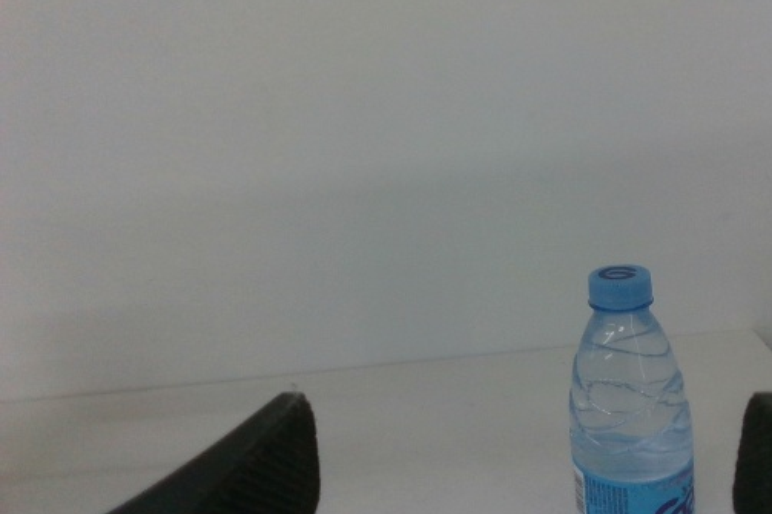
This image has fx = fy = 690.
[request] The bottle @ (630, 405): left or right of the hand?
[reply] right
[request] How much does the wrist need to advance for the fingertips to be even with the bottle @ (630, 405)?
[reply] approximately 205mm
